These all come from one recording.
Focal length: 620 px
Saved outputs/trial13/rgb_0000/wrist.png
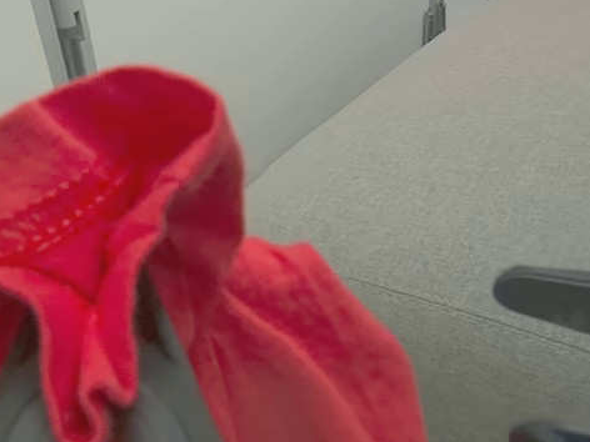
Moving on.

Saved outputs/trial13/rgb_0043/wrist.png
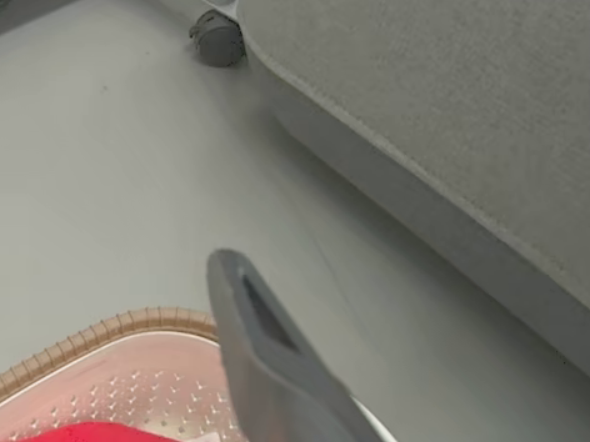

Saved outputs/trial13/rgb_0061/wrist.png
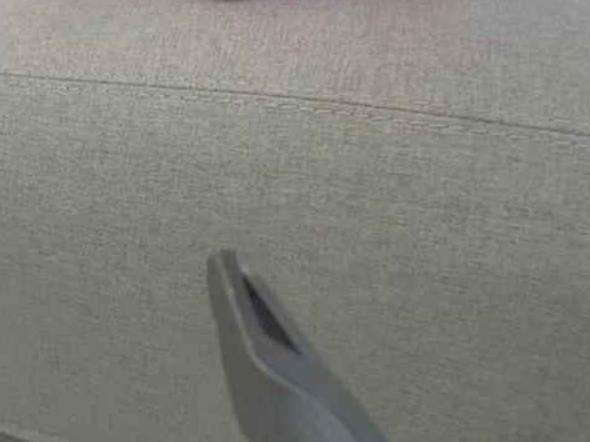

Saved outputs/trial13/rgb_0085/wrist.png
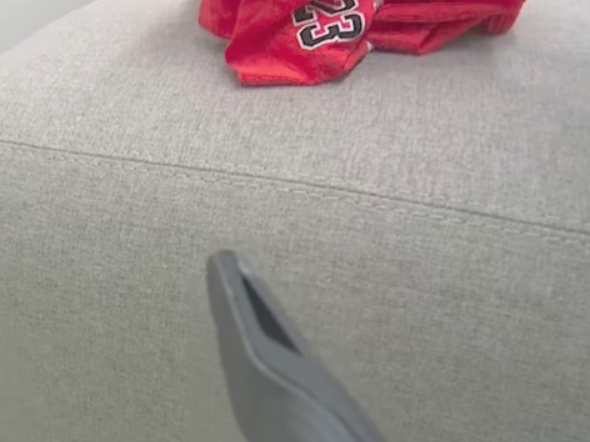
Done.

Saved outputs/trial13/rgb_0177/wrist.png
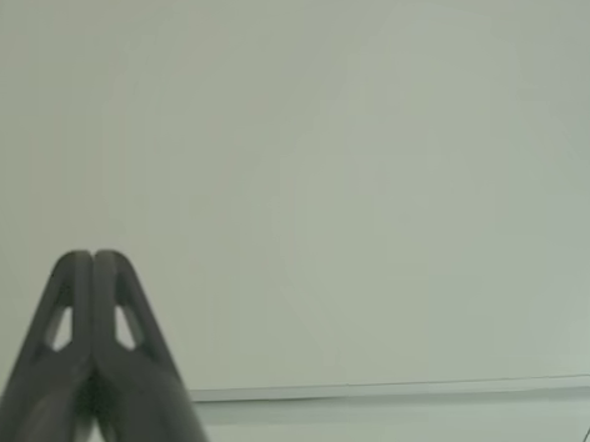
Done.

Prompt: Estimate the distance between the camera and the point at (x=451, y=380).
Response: ~0.970 meters

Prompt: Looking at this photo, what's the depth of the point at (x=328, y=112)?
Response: ~0.698 meters

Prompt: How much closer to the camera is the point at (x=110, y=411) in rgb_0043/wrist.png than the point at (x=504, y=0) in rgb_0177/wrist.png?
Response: 0.333 meters

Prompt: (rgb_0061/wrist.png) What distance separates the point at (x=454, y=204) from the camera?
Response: ~0.253 meters

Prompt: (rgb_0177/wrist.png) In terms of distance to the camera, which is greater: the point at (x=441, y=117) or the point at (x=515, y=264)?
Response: the point at (x=515, y=264)

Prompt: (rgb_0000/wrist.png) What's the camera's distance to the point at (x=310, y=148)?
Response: ~0.684 meters

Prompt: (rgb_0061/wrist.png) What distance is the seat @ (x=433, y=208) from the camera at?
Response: ~0.254 meters

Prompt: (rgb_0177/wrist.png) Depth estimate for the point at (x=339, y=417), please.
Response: ~0.911 meters

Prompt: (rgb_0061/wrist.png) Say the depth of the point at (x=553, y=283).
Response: ~0.256 meters

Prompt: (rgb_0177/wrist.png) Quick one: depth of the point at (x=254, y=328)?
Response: ~0.848 meters

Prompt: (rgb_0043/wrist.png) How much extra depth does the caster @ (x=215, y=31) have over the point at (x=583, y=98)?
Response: ~0.288 meters

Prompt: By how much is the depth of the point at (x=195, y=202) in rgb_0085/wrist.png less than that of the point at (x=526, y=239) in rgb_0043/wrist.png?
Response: 0.165 meters

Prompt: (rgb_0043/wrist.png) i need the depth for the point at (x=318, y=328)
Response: ~0.523 meters

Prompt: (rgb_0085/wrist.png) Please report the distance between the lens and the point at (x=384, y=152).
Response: ~0.290 meters

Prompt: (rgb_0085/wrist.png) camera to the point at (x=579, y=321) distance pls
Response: ~0.269 meters

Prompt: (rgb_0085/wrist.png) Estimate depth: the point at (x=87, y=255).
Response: ~0.290 meters

